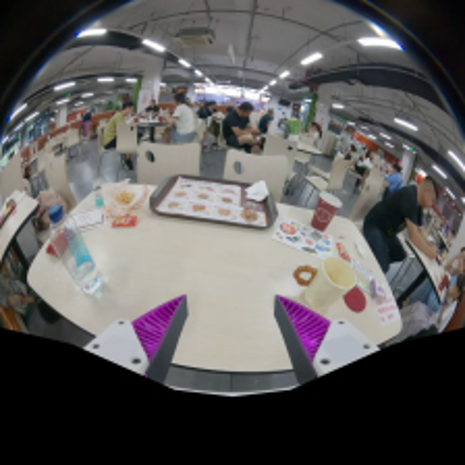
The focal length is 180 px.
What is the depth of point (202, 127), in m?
2.65
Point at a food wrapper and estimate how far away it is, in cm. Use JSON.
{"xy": [125, 202], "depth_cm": 49.3}
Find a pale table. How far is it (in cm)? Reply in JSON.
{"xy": [208, 270], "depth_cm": 40.6}
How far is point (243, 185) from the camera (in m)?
0.75
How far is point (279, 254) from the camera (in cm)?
48.5
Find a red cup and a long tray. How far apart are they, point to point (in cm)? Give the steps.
Red cup: at (324, 212), depth ~ 56.2 cm
Long tray: at (212, 202), depth ~ 61.9 cm
Difference in the image plane ~ 38.5 cm
Depth difference = 61.9 - 56.2 = 5.7 cm
Straight-line distance = sqrt(difference in the image plane**2 + depth difference**2) = sqrt(38.5**2 + 5.7**2) = 38.9 cm
